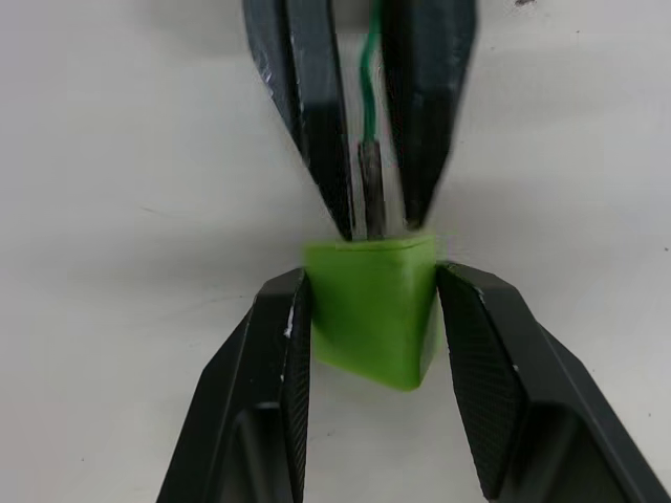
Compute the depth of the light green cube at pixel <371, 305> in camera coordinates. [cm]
8.6 cm

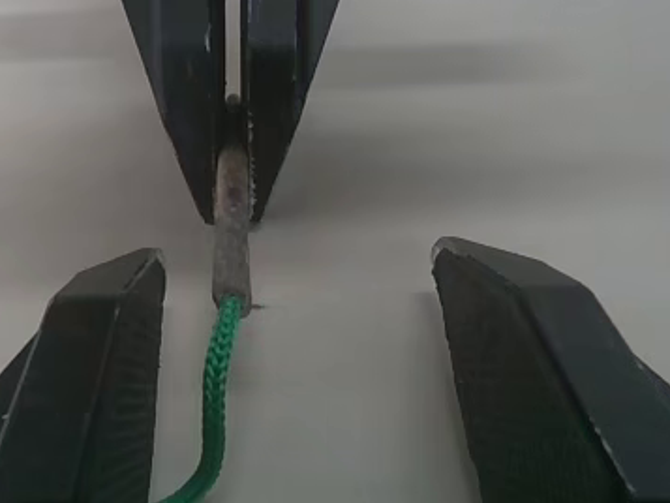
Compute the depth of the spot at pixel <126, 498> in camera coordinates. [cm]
7.0 cm

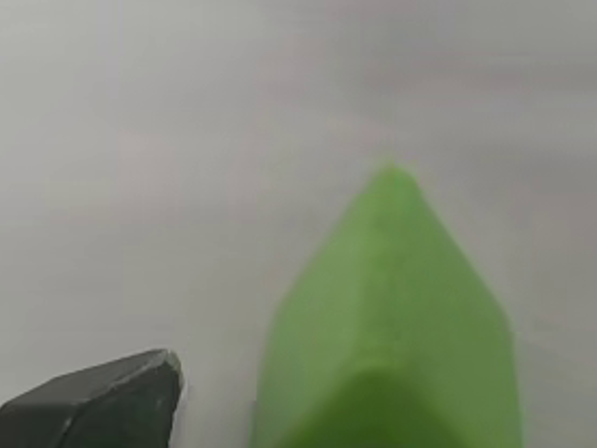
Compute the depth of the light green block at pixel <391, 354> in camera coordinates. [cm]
7.5 cm

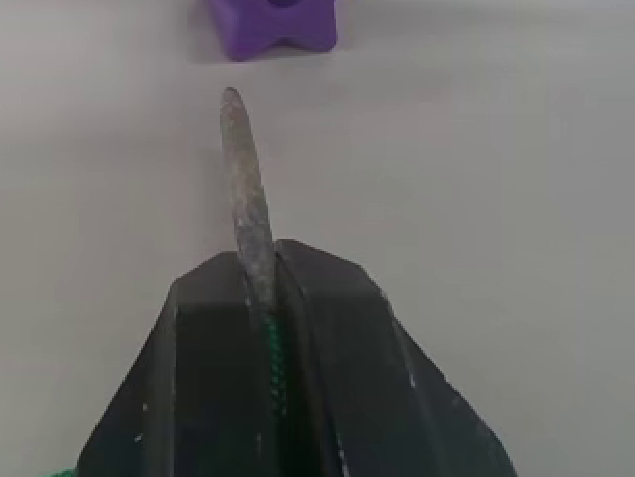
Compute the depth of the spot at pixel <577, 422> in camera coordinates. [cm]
10.9 cm

